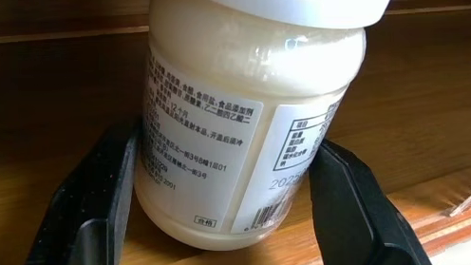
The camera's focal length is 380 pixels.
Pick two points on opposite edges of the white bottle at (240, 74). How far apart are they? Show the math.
Actual size ≈ 4.4 cm
Opposite edges: (149, 55), (341, 97)
Size in pixels = √((341 − 149)² + (97 − 55)²) = 197 px
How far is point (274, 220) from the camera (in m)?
0.104
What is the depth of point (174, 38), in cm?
7.6
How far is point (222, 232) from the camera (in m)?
0.098
